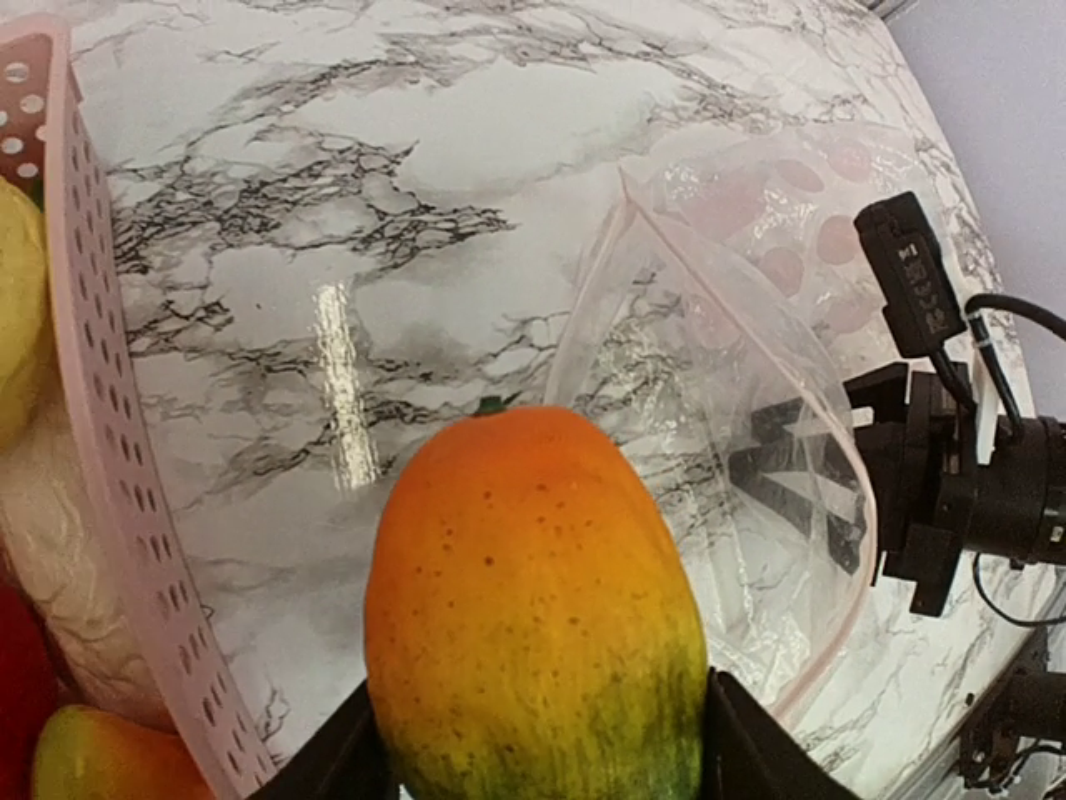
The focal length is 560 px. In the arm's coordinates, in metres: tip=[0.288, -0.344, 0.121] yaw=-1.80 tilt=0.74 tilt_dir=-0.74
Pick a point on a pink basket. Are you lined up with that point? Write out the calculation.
Pink basket: pixel (87, 354)
Going straight down, the gripper lands at: (548, 704)
Offset right in the picture ≈ -0.100 m
Offset up in the picture ≈ 0.069 m
Picture right, in the arm's axes = (cos(yaw), sin(yaw)) = (cos(-1.80), sin(-1.80)) = (-0.227, -0.974)
Picture up, in the arm's axes = (-sin(yaw), cos(yaw)) = (0.974, -0.227)
Move = offset right · picture right + offset up · picture up = -0.100 · (-0.227, -0.974) + 0.069 · (0.974, -0.227) = (0.090, 0.082) m
Target = tip + move = (0.288, -0.344) + (0.090, 0.082) = (0.378, -0.262) m
Distance to move = √(0.090² + 0.082²) = 0.122 m
Lined up (within 0.02 m)? 0.122 ≥ 0.02, so no
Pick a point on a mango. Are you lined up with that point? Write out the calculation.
Mango: pixel (535, 649)
Going straight down, the gripper lands at: (548, 704)
Offset right in the picture ≈ -0.012 m
Offset up in the picture ≈ 0.017 m
Picture right, in the arm's axes = (cos(yaw), sin(yaw)) = (cos(-1.80), sin(-1.80)) = (-0.227, -0.974)
Picture up, in the arm's axes = (-sin(yaw), cos(yaw)) = (0.974, -0.227)
Move = offset right · picture right + offset up · picture up = -0.012 · (-0.227, -0.974) + 0.017 · (0.974, -0.227) = (0.019, 0.008) m
Target = tip + move = (0.288, -0.344) + (0.019, 0.008) = (0.307, -0.336) m
Distance to move = √(0.019² + 0.008²) = 0.021 m
Lined up (within 0.02 m)? 0.021 ≥ 0.02, so no
